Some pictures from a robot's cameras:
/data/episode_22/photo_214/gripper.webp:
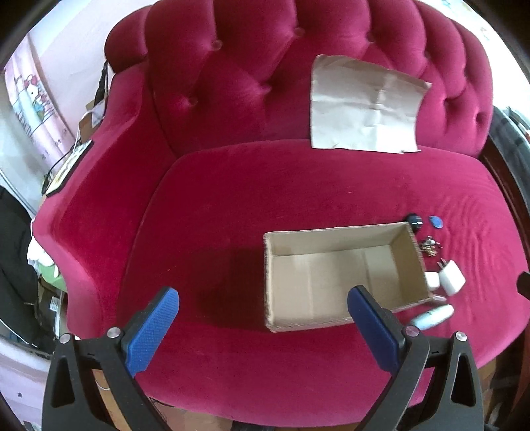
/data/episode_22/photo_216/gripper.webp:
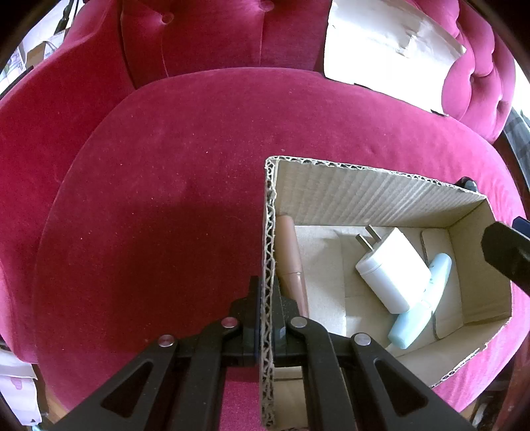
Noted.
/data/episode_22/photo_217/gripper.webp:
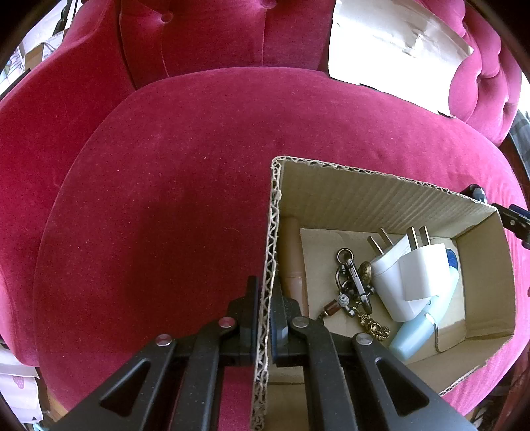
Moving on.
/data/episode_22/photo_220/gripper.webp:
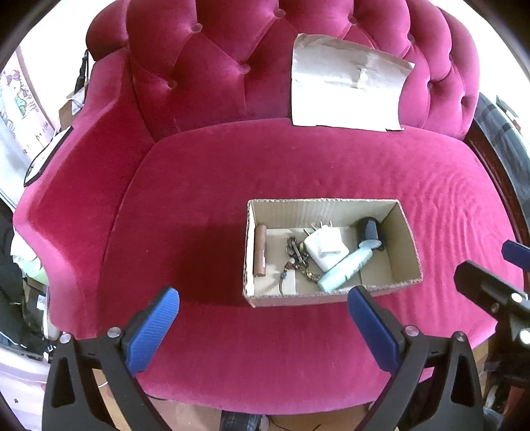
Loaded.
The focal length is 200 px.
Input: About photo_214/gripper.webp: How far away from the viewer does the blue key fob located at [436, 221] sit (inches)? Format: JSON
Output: {"answer_in": 10.9}
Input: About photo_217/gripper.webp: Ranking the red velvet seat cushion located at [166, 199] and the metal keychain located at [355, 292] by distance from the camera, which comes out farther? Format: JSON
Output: {"answer": "red velvet seat cushion"}
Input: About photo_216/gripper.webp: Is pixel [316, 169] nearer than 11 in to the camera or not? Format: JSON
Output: {"answer": true}
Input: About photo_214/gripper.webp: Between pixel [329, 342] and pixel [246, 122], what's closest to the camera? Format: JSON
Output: {"answer": "pixel [329, 342]"}
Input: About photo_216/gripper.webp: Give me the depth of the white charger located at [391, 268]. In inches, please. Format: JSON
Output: {"answer_in": 4.8}
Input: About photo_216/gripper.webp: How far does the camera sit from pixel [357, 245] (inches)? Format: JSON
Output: {"answer_in": 6.4}
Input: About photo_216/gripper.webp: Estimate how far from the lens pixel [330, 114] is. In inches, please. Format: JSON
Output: {"answer_in": 9.7}
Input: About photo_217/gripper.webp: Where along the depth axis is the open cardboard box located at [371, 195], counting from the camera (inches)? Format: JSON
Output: {"answer_in": 5.2}
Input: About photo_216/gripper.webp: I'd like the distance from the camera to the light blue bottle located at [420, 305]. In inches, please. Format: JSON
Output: {"answer_in": 4.5}
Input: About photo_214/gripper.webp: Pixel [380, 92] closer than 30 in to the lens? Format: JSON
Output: {"answer": true}
